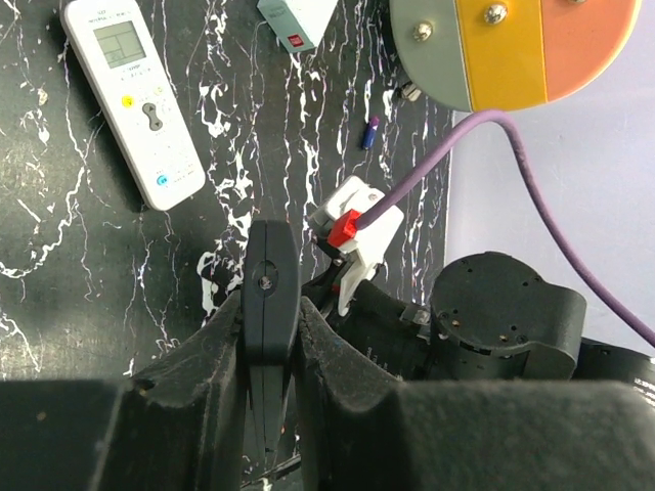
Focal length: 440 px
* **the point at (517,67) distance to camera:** 51.2 cm.
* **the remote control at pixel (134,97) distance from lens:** 26.2 cm.
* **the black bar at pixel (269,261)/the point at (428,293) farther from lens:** The point at (428,293).
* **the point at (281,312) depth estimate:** 10.0 cm.
